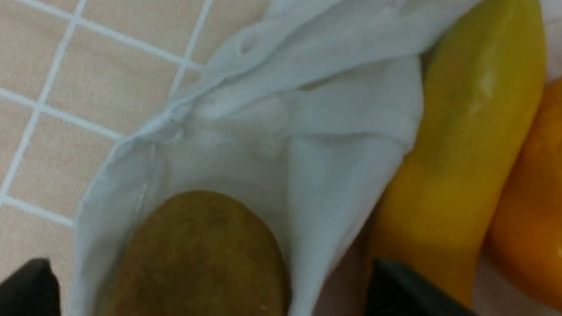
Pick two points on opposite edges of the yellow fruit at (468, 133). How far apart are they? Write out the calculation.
Real size ≈ 2.9 cm
Edges: (422, 118), (519, 151)
Apparent size = √((519 - 422)² + (151 - 118)²) = 102 px
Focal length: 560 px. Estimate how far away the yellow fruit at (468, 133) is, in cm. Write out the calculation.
Depth = focal length · real size / apparent size = 560 · 2.9 / 102 = 15.9 cm
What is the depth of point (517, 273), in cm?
18.6
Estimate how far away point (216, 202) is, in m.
0.158
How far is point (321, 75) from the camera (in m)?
0.177
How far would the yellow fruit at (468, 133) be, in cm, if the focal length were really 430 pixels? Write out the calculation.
Depth = focal length · real size / apparent size = 430 · 2.9 / 102 = 12.2 cm
